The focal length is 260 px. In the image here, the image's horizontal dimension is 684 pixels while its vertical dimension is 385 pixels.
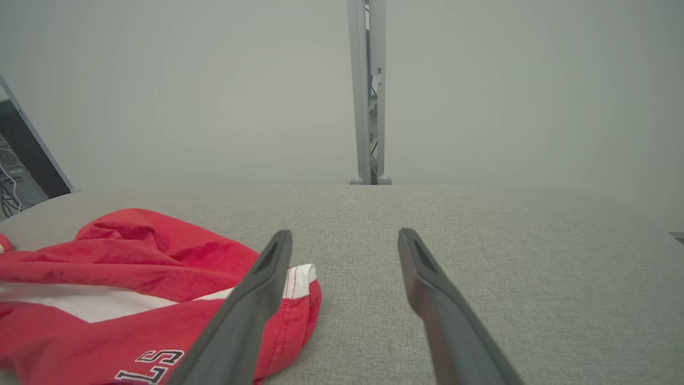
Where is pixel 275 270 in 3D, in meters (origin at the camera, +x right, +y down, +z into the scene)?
(-0.021, 0.018, 0.082)

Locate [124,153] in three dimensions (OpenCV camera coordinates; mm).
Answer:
(-649, -177, 773)

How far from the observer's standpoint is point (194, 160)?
756 millimetres

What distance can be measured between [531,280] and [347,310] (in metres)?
0.17

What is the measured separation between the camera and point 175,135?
72.1cm

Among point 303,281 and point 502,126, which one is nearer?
point 303,281

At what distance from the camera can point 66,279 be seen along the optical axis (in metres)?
0.20

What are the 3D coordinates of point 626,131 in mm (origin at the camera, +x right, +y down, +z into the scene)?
(646, -183, 564)

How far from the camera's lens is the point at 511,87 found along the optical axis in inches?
22.09

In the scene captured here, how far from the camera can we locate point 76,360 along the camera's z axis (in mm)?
152

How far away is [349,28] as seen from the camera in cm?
54.7

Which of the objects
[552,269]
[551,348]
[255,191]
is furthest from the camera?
[255,191]

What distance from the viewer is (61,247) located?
0.22 metres

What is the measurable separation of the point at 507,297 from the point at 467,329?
19.0 centimetres

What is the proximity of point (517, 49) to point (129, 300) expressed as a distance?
735 millimetres

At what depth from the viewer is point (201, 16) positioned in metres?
0.56

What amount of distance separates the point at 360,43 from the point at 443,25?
172mm

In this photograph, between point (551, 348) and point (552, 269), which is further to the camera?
point (552, 269)

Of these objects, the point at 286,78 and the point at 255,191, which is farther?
the point at 286,78

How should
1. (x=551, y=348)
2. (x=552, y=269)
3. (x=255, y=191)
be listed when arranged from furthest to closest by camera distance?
(x=255, y=191), (x=552, y=269), (x=551, y=348)

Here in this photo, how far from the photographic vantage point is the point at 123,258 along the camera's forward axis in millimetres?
217

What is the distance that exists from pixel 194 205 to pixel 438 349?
0.42m

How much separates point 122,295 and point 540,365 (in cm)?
30.7
